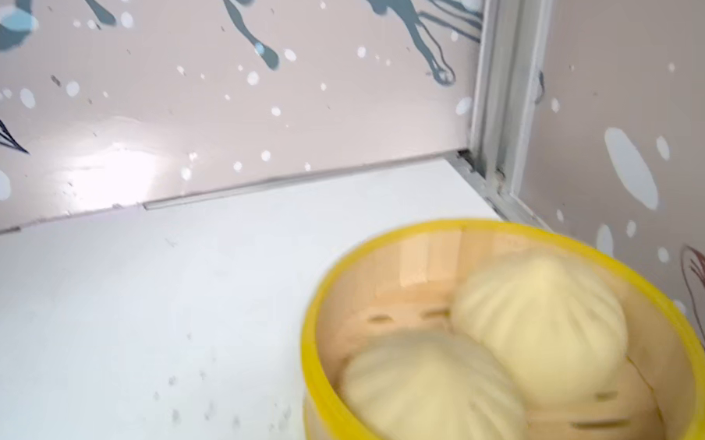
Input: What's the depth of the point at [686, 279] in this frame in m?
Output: 0.363 meters
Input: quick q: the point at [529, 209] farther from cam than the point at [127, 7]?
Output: Yes
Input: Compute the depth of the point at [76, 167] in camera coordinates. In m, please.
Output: 0.462 meters
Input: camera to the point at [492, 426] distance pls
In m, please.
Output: 0.197 meters
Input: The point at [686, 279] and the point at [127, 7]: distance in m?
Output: 0.456 meters
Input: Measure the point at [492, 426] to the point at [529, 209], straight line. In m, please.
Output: 0.352 meters
